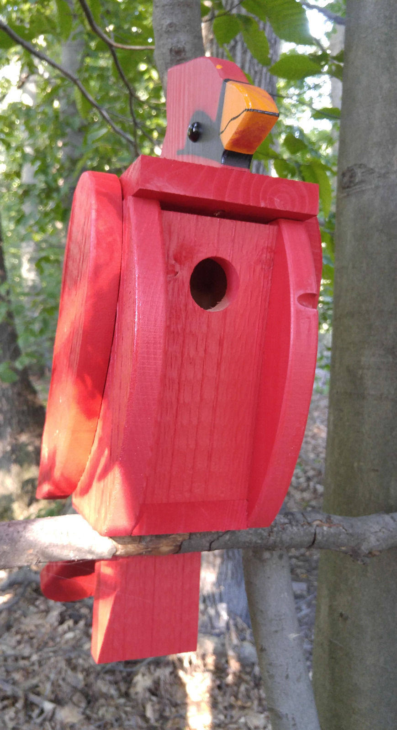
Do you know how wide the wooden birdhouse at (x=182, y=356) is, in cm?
17.1 cm
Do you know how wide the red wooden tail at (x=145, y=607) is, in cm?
8.3 cm
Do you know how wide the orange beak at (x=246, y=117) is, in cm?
3.5 cm
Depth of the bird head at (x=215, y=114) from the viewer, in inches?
21.2 in
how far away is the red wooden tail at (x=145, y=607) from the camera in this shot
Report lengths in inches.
22.8 in
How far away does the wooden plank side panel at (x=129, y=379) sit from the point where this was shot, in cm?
49.9 cm
